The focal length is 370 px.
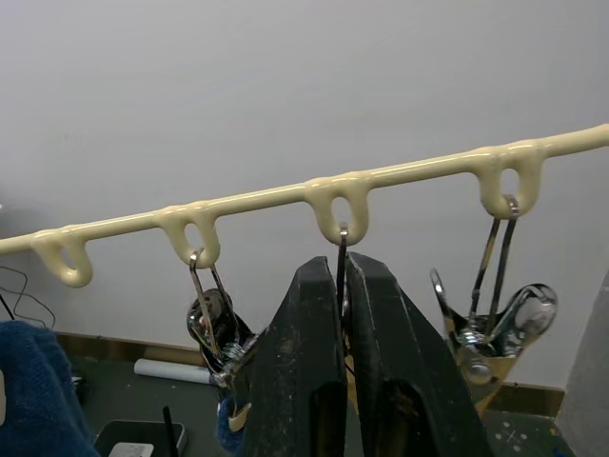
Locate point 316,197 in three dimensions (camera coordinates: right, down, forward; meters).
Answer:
(0.004, -0.009, 0.121)

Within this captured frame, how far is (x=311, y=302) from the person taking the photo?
75 mm

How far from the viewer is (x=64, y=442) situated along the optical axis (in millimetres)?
164

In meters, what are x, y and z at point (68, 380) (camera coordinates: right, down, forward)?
(-0.113, 0.075, 0.176)

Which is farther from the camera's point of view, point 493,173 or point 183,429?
point 183,429

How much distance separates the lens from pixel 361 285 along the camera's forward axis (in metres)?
0.083

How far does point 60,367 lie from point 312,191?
0.150m

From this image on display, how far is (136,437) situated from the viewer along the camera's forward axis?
89.2 cm

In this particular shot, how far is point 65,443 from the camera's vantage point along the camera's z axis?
0.538 feet

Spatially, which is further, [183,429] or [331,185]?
[183,429]

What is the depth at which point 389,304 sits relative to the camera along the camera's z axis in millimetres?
75

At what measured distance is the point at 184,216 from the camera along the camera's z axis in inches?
5.34

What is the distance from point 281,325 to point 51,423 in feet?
0.508

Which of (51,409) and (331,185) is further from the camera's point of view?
(51,409)

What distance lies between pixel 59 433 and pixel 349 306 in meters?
0.158

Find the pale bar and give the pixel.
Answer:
(239, 202)

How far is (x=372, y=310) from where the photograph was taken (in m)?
0.073

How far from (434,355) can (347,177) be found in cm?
6.6
